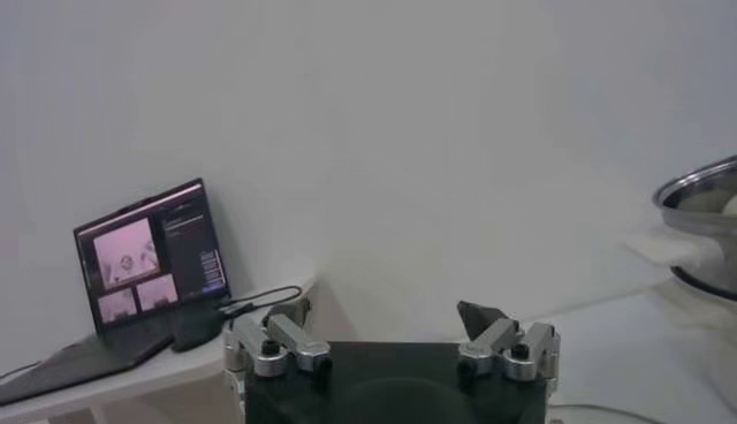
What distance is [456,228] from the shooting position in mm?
715

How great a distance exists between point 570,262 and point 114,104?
3.308 ft

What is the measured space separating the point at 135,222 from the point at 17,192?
0.37m

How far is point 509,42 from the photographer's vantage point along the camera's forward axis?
0.65 metres

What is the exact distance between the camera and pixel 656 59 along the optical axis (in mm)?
611

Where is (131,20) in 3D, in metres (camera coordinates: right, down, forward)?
(-0.511, -0.414, 0.803)

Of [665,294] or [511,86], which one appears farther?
[511,86]

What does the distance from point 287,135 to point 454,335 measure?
517mm

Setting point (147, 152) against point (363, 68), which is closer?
point (363, 68)

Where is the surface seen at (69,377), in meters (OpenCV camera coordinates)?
(-0.467, 0.254, 0.582)

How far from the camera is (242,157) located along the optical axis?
793mm

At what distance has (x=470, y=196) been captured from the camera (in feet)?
2.31

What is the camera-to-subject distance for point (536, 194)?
2.227 ft

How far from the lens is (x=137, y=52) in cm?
81.3

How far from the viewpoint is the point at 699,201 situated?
421mm

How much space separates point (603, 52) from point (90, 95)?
3.458 ft

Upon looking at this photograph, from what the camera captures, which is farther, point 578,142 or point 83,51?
point 83,51
